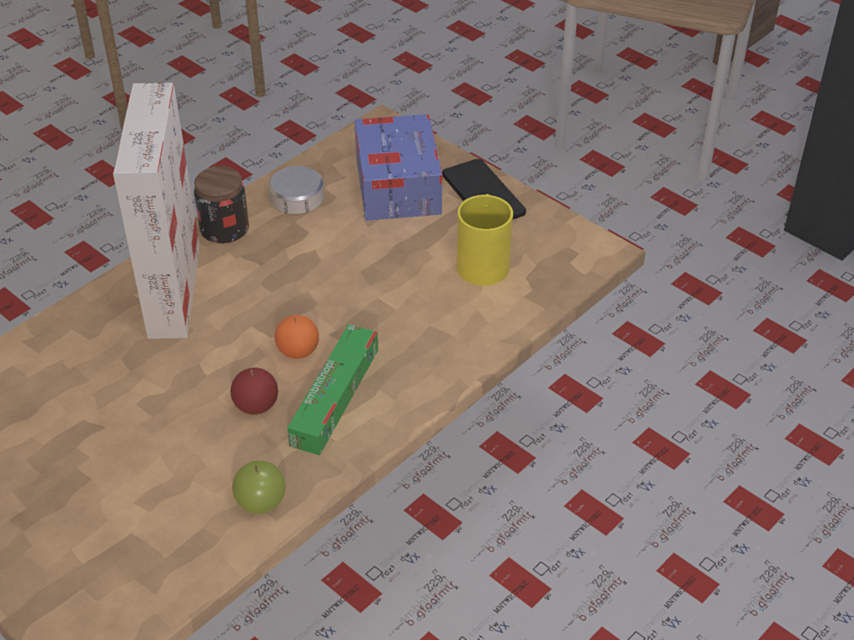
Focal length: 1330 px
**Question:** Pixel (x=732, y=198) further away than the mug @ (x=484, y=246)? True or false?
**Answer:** True

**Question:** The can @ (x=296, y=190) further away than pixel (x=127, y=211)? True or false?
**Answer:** True

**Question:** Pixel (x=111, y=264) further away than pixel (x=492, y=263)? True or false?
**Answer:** True

